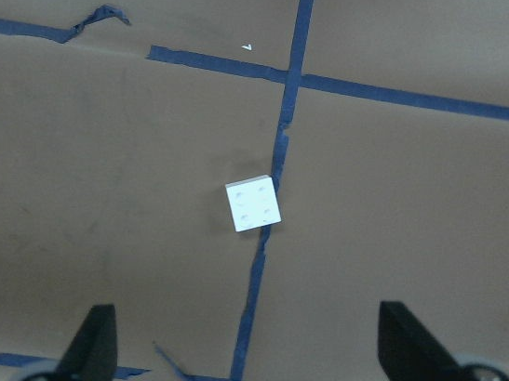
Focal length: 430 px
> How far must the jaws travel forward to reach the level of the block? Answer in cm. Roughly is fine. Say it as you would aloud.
fourteen centimetres
